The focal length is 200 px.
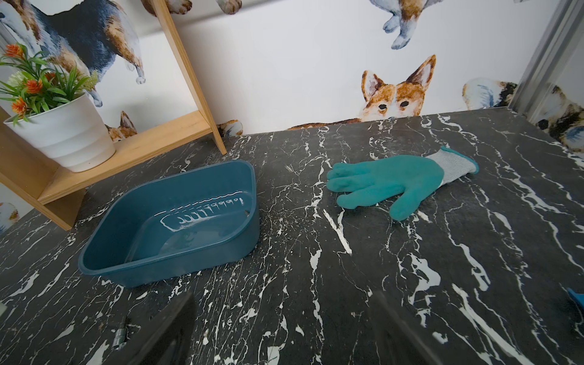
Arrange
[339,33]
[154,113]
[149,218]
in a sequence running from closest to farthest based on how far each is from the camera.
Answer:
[149,218]
[339,33]
[154,113]

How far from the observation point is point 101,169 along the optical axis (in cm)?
43.8

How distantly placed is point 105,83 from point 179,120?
0.857ft

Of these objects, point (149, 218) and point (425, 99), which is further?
point (425, 99)

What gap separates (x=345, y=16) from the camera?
411mm

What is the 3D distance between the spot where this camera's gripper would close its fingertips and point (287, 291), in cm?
17.2

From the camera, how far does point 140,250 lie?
34.7 centimetres

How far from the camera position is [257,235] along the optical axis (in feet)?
0.97

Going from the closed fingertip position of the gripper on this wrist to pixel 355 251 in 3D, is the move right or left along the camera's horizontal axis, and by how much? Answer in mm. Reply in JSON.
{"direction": "right", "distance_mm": 95}

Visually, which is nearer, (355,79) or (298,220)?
(298,220)

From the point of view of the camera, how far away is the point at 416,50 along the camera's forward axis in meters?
0.42

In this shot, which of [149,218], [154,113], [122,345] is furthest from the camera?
[154,113]

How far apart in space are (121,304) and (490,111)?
2.436 ft

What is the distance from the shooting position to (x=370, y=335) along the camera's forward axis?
20.4 centimetres

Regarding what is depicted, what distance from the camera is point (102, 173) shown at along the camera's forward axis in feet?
1.40

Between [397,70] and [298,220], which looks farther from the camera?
[397,70]

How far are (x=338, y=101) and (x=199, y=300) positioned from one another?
0.49m

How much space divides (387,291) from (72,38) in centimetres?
86.8

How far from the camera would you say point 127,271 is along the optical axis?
25.4 cm

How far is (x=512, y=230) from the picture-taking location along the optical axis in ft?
0.82

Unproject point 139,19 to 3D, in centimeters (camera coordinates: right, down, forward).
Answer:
(-33.7, -36.1, 47.8)

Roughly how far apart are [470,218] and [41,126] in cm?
70.7

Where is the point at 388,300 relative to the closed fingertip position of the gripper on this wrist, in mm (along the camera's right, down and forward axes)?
(47, -2, -4)

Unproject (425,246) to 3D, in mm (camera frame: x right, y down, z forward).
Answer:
(179, 73, 256)

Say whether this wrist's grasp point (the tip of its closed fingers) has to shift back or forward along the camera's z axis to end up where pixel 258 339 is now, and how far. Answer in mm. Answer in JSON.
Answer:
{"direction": "forward", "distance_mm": 126}

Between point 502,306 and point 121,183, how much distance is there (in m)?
0.72

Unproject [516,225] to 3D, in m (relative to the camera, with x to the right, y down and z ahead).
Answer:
(0.288, 0.047, 0.251)
